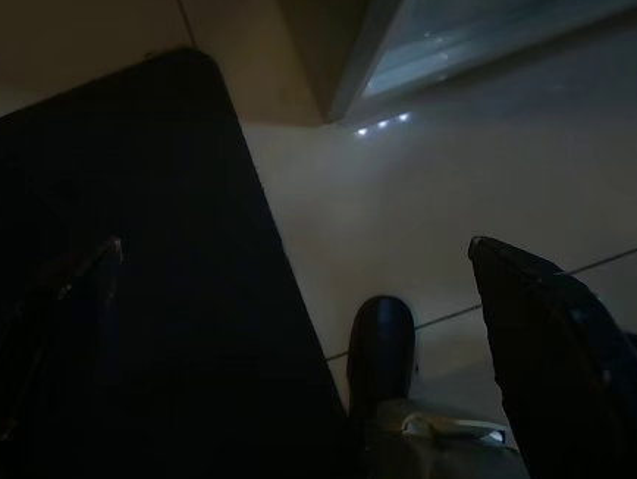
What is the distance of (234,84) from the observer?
63.7 centimetres

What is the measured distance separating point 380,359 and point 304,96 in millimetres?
286

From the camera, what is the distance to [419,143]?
0.645 m

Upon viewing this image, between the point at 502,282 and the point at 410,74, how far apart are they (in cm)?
46.6

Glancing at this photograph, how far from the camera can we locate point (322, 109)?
61.6cm

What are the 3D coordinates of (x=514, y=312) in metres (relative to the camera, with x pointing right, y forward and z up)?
(0.030, 0.096, -0.011)

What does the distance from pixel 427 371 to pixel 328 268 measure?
0.148 metres

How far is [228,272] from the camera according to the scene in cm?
63.3

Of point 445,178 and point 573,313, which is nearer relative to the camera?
point 573,313

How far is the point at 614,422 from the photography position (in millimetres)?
73

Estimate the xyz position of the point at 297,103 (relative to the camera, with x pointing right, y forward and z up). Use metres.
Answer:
(-0.024, 0.640, 0.147)

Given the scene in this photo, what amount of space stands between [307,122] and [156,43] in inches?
7.43

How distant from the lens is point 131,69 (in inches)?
24.92

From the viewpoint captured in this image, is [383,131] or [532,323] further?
[383,131]

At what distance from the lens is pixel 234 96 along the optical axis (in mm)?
637

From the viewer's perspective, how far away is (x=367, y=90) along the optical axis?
52.7 centimetres

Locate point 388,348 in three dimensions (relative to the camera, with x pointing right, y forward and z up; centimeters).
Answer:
(6.9, 62.4, -11.0)

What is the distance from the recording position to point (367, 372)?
0.622 meters

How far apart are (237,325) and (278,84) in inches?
10.29

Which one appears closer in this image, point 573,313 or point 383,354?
point 573,313
